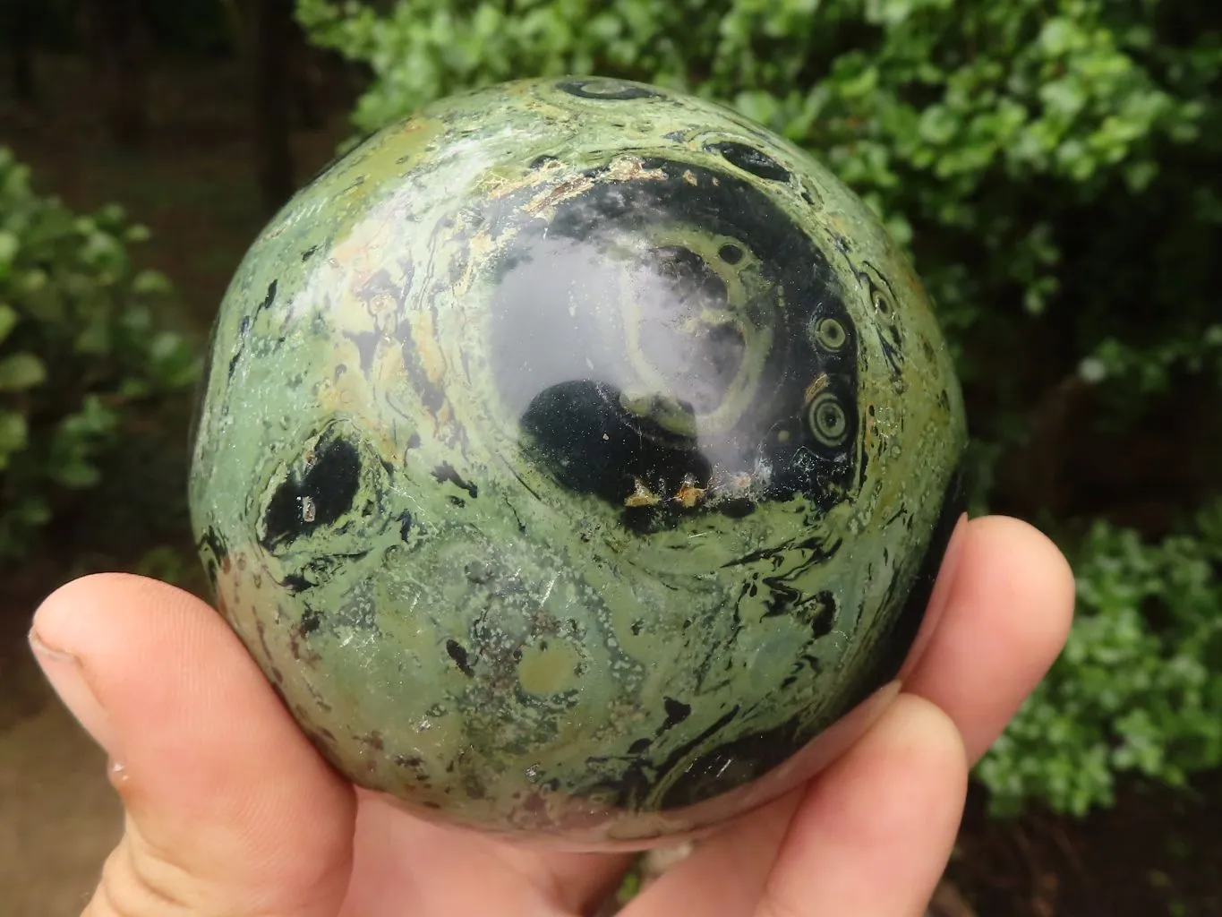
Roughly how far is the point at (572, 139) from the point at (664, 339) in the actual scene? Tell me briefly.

I get 1.1 in.

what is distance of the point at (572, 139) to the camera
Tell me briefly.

6.8 in from the camera.

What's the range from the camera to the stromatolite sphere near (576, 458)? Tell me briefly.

Roughly 6.3 in.

